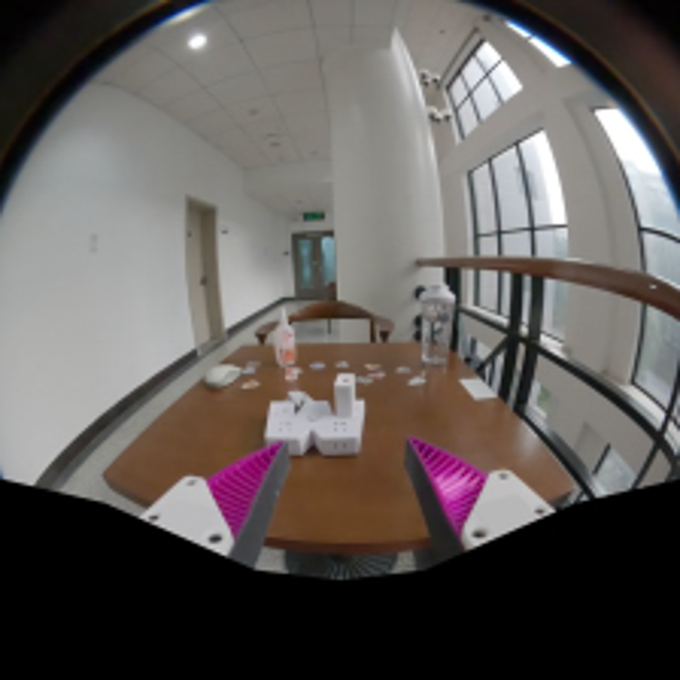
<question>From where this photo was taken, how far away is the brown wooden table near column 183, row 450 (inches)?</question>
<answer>That's 13 in.</answer>
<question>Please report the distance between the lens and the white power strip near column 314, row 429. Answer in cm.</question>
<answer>I'd estimate 36 cm.</answer>
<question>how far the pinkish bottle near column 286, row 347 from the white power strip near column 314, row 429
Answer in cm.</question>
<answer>That's roughly 35 cm.</answer>
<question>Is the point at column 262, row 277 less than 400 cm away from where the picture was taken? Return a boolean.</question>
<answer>False</answer>
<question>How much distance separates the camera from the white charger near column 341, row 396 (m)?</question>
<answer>The white charger near column 341, row 396 sits about 0.38 m away.</answer>
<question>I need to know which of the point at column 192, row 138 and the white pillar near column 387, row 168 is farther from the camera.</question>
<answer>The point at column 192, row 138 is further away.</answer>
